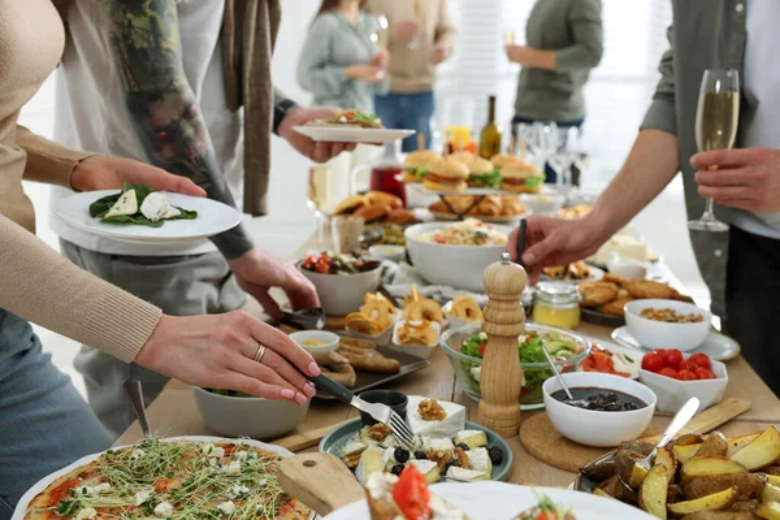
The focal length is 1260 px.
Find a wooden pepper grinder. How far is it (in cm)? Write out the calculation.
Position in the image: (502, 347)
Edge pixels: (499, 434), (506, 252)
Apparent size = √((506 - 499)² + (434 - 252)²) = 182 px
Real size ≈ 22.4 cm
Distance = focal length · real size / apparent size = 1260 · 22.4 / 182 = 155.1 cm
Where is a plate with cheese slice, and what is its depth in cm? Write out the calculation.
Position in the image: (428, 449)
Edge pixels: (320, 442), (511, 450)
Apparent size = √((511 - 320)² + (450 - 442)²) = 191 px
Real size ≈ 22.0 cm
Distance = focal length · real size / apparent size = 1260 · 22.0 / 191 = 145.1 cm
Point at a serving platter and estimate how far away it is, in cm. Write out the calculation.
Position in the image: (356, 425)
Edge pixels: (323, 437), (511, 453)
Apparent size = √((511 - 323)² + (453 - 437)²) = 189 px
Real size ≈ 22.5 cm
Distance = focal length · real size / apparent size = 1260 · 22.5 / 189 = 150.0 cm
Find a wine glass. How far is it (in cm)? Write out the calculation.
Position in the image: (716, 128)
Edge pixels: (706, 230), (722, 69)
Apparent size = √((722 - 706)² + (230 - 69)²) = 162 px
Real size ≈ 24.9 cm
Distance = focal length · real size / apparent size = 1260 · 24.9 / 162 = 193.7 cm
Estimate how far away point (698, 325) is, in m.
1.84
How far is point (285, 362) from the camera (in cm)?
142.7
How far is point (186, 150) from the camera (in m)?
1.81
